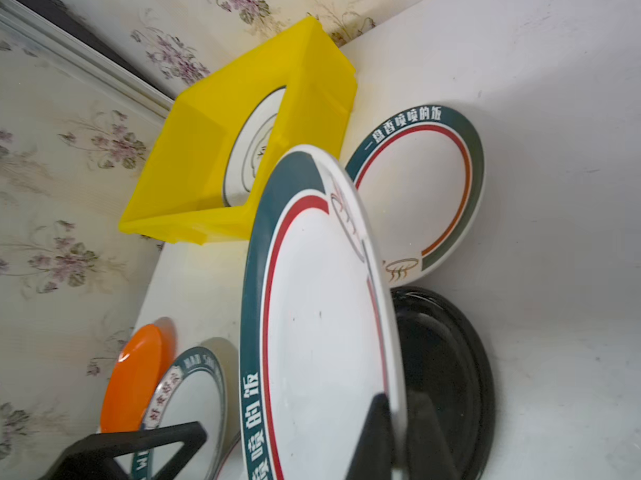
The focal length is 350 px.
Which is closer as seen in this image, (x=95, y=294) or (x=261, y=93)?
(x=261, y=93)

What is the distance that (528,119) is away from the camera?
0.883 feet

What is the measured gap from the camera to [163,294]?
66.0cm

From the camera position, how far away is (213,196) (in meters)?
0.654

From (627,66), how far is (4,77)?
86.3cm

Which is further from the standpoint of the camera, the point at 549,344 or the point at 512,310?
the point at 512,310

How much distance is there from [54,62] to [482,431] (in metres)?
0.851

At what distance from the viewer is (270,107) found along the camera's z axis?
54.4 centimetres

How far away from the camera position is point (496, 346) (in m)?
0.237

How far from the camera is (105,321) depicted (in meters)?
0.727

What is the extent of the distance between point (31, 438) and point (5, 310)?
183mm

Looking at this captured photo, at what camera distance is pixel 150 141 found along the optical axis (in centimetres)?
80.7

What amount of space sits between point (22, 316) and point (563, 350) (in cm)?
75.1

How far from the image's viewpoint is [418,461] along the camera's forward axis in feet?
0.221

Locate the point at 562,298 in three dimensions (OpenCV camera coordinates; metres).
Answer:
(0.163, 0.038, 0.213)

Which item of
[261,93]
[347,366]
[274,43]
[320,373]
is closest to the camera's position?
[347,366]

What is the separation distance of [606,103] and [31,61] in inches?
33.61

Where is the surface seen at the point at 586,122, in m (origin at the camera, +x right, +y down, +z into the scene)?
(0.205, -0.085, 0.232)

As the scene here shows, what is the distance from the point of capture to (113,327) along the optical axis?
2.412 ft

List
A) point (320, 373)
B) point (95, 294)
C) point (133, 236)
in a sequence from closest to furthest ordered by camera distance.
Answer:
point (320, 373), point (95, 294), point (133, 236)

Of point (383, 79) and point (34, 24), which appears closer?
point (383, 79)

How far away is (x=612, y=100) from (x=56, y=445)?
854 millimetres

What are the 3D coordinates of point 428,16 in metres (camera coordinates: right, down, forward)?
(0.137, -0.269, 0.414)
